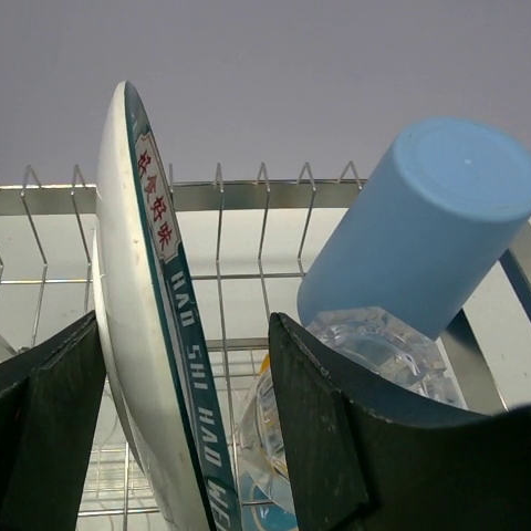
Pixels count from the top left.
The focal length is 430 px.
A person stands in front of the camera, facing it. Which of their hands, left or right, is nearer to the blue tumbler? Answer: left
Is the gripper's right side, from the camera's view, the side facing the blue tumbler? Answer: yes
